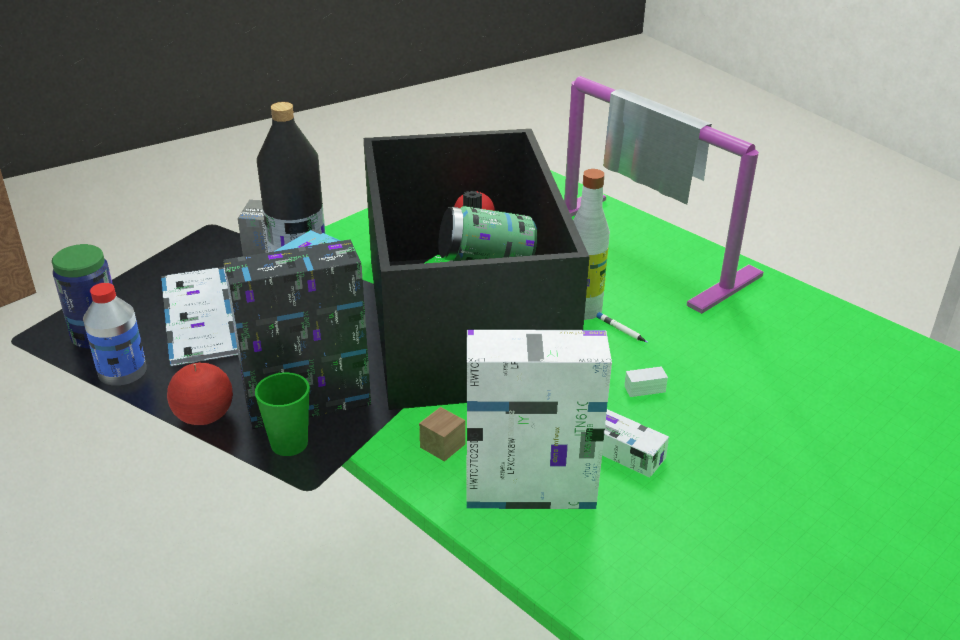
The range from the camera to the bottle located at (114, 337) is 135cm.
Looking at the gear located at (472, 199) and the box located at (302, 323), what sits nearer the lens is the box.
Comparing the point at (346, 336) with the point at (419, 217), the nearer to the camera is the point at (346, 336).
